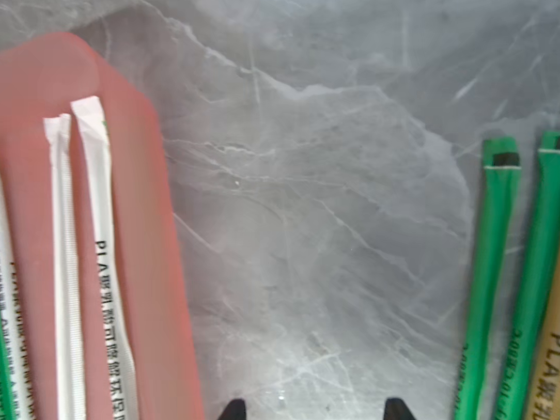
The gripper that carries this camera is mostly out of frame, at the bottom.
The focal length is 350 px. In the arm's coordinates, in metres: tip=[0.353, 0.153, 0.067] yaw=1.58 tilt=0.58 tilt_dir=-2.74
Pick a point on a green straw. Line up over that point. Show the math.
Green straw: at (499, 159)
Going straight down, the gripper lands at: (348, 359)
Error right in the image ≈ 0.060 m
Error up in the image ≈ 0.075 m
Image right, in the arm's axes = (cos(yaw), sin(yaw)) = (cos(1.58), sin(1.58)) = (-0.009, 1.000)
Image up, in the arm's axes = (-sin(yaw), cos(yaw)) = (-1.000, -0.009)
Move = error right × image right + error up × image up = 0.060 × (-0.009, 1.000) + 0.075 × (-1.000, -0.009) = (-0.076, 0.059) m
New position = tip + move = (0.353, 0.153) + (-0.076, 0.059) = (0.277, 0.212) m
Length of the move = √((-0.076)² + 0.059²) = 0.096 m
Lined up before the move (within 0.02 m)? 0.096 ≥ 0.02, so no
